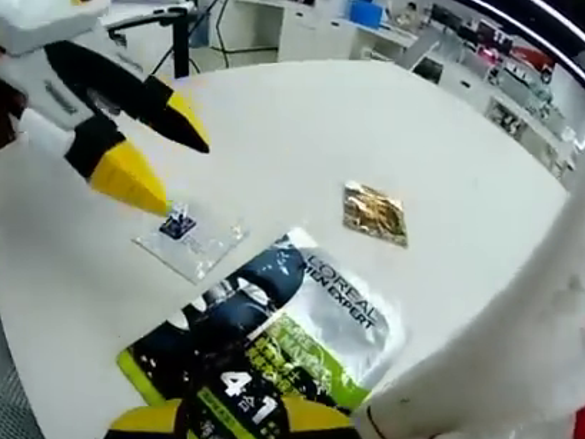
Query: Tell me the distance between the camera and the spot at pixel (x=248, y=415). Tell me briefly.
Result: Around 5.1 in.
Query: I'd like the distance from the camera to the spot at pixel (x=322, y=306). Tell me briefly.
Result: Roughly 7.4 in from the viewpoint.
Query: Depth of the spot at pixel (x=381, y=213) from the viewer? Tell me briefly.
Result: Approximately 10.9 in.
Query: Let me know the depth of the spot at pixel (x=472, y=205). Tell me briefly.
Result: Approximately 13.6 in.
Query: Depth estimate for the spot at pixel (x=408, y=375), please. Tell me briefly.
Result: 4.3 in, roughly.
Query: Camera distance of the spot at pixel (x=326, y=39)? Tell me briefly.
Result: The spot at pixel (x=326, y=39) sits about 91.0 in away.
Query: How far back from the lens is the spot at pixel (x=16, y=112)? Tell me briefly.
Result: Roughly 4.1 in.
